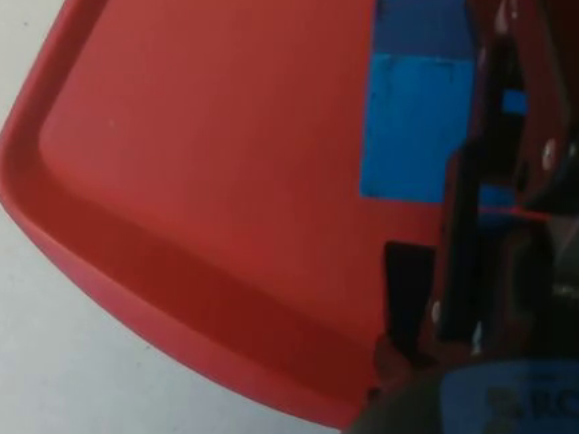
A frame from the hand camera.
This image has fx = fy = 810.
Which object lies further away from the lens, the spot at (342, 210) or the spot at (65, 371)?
The spot at (65, 371).

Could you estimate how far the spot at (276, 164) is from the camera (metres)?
0.310 m.

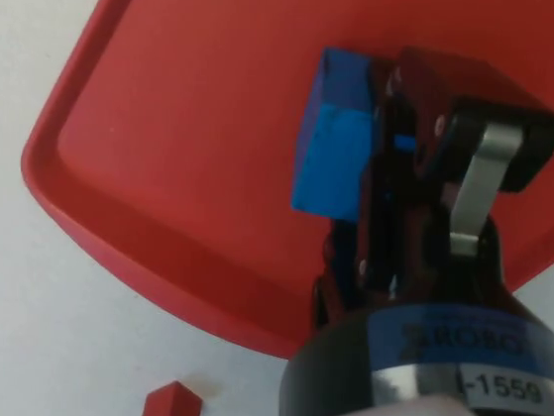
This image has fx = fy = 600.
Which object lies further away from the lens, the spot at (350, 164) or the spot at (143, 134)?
The spot at (143, 134).

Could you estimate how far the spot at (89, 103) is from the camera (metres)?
0.295 m.

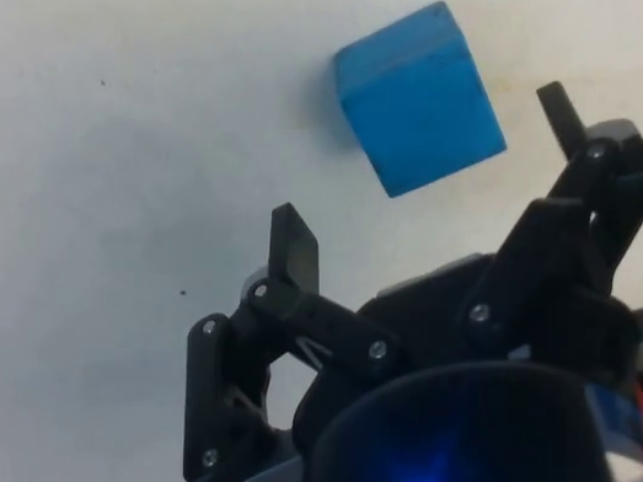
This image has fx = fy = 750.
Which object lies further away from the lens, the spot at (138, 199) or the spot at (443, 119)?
The spot at (138, 199).

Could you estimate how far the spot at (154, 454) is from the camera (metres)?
0.448 m.

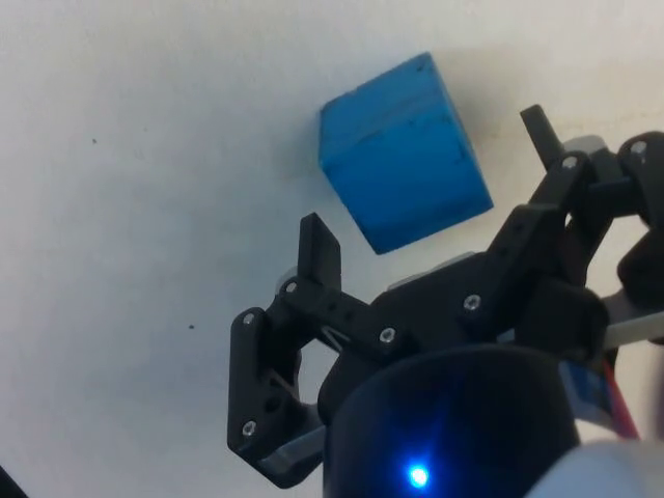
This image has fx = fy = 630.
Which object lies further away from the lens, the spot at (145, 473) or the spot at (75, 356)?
The spot at (145, 473).

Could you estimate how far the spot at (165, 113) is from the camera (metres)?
0.268 m.

